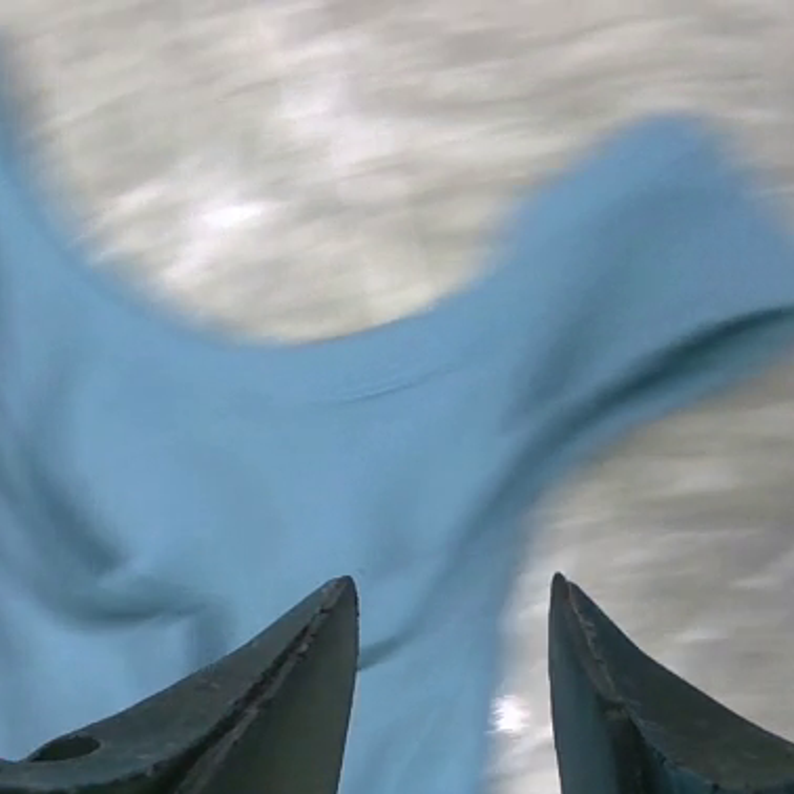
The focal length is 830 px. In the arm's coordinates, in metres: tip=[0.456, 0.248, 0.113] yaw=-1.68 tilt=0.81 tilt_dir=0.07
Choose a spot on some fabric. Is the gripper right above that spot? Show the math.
Fabric: pixel (164, 477)
Spot straight below the gripper: (523, 535)
Gap right in the image ≈ -0.113 m
Gap up in the image ≈ 0.016 m
Image right, in the arm's axes = (cos(yaw), sin(yaw)) = (cos(-1.68), sin(-1.68)) = (-0.109, -0.994)
Image up, in the arm's axes = (-sin(yaw), cos(yaw)) = (0.994, -0.109)
Move = gap right × image right + gap up × image up = -0.113 × (-0.109, -0.994) + 0.016 × (0.994, -0.109) = (0.028, 0.111) m
Goal = tip + move = (0.456, 0.248) + (0.028, 0.111) = (0.484, 0.359) m
Distance to move = √(0.028² + 0.111²) = 0.114 m
Lined up (within 0.02 m)? 0.114 ≥ 0.02, so no
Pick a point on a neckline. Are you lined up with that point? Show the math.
Neckline: pixel (381, 358)
Spot straight below the gripper: (523, 535)
Gap right in the image ≈ -0.042 m
Gap up in the image ≈ 0.052 m
Image right, in the arm's axes = (cos(yaw), sin(yaw)) = (cos(-1.68), sin(-1.68)) = (-0.109, -0.994)
Image up, in the arm's axes = (-sin(yaw), cos(yaw)) = (0.994, -0.109)
Move = gap right × image right + gap up × image up = -0.042 × (-0.109, -0.994) + 0.052 × (0.994, -0.109) = (0.056, 0.036) m
Goal = tip + move = (0.456, 0.248) + (0.056, 0.036) = (0.512, 0.284) m
Distance to move = √(0.056² + 0.036²) = 0.067 m
Lined up (within 0.02 m)? 0.067 ≥ 0.02, so no
